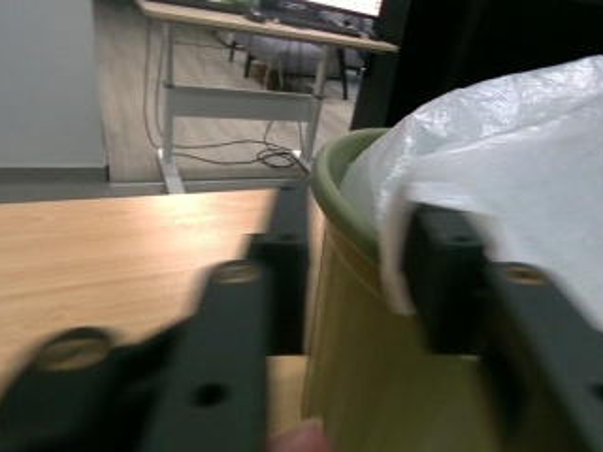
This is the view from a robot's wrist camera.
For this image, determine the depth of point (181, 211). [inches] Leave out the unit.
20.8
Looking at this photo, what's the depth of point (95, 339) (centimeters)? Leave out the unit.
6.4
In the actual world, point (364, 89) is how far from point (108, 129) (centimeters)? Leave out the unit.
137.7
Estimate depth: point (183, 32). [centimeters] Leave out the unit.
456.0
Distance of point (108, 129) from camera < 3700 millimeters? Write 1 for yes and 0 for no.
1
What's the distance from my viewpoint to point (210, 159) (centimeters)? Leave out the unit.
215.2
